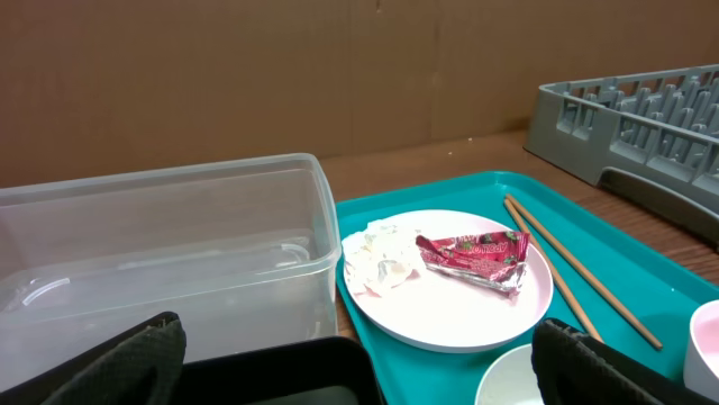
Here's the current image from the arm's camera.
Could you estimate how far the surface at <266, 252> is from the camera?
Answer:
0.391m or so.
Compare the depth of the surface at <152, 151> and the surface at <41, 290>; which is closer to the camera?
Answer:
The surface at <41, 290>.
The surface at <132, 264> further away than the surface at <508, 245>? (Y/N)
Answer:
Y
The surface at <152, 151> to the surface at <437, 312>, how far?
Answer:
Roughly 0.476m in a straight line.
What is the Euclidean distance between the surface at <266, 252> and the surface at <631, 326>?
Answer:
Somewhere around 0.338m.
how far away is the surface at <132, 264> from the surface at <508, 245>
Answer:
Roughly 0.371m.
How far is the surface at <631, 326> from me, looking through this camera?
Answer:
Estimated at 0.292m.
